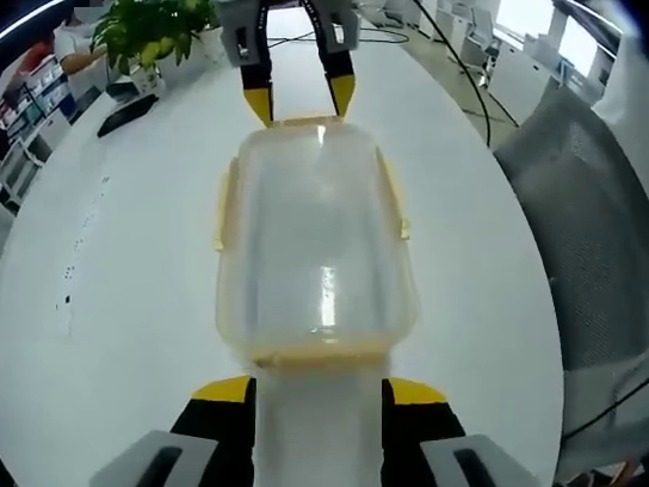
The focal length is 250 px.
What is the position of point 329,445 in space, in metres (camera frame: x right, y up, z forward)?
(0.005, -0.145, 0.140)

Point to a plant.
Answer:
(155, 20)

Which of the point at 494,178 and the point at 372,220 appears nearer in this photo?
the point at 372,220

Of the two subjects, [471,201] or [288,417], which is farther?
[471,201]

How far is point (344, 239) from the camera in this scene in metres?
0.22

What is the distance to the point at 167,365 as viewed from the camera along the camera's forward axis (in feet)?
0.55

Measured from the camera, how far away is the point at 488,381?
0.515 ft

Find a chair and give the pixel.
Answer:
[611, 232]

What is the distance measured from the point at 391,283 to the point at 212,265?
157mm

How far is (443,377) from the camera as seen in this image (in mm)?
163

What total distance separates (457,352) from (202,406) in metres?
0.19

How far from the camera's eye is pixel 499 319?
0.18m

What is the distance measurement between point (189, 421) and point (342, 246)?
179mm

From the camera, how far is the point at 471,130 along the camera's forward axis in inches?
12.69

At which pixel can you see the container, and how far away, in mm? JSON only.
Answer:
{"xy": [315, 250], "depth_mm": 218}

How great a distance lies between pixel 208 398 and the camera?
82 millimetres

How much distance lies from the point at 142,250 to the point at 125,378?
0.449ft

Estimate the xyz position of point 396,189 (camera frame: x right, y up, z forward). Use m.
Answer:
(0.075, 0.057, 0.252)

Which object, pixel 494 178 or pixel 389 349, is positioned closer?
pixel 389 349

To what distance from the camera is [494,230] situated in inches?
9.04
